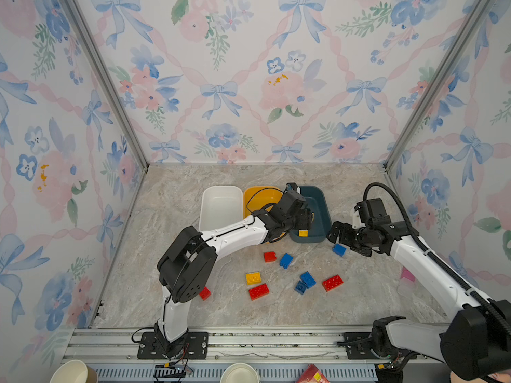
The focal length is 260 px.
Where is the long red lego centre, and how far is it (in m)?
(255, 293), 0.838 m
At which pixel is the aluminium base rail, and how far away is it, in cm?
(277, 354), 74.2 cm
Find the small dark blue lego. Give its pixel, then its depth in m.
(301, 287), 0.852 m
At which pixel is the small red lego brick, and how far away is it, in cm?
(269, 257), 93.7 cm
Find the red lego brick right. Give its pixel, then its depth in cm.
(336, 281), 86.2 cm
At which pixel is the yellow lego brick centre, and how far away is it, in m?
(253, 278), 0.882 m
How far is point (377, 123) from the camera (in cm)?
109.1
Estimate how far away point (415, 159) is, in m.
1.08
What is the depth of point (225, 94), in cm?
99.7
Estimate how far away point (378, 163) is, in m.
1.27
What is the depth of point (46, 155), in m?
0.65
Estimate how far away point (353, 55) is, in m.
0.89
